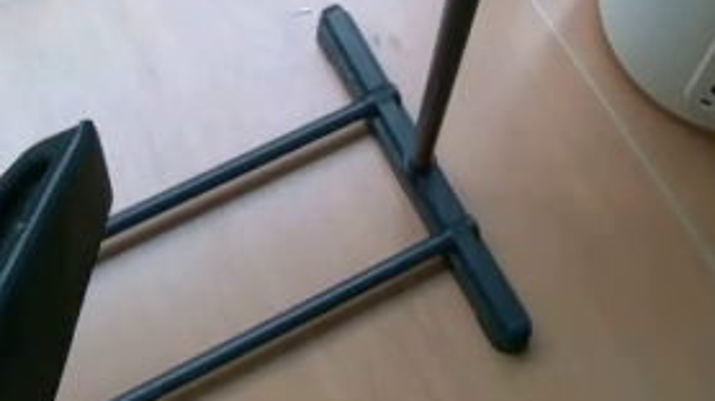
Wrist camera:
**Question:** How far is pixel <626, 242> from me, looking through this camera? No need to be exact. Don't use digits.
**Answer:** Eighty-four centimetres

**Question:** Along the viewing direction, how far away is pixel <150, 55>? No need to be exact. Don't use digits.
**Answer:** Eighty-nine centimetres

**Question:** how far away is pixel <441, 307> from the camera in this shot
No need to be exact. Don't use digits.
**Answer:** Eighty-one centimetres

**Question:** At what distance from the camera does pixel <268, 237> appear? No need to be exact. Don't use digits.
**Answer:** Eighty-three centimetres

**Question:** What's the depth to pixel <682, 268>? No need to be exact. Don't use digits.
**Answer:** Eighty-four centimetres

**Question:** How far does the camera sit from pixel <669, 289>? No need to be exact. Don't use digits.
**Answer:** Eighty-three centimetres

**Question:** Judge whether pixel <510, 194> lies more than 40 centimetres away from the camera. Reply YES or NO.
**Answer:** YES

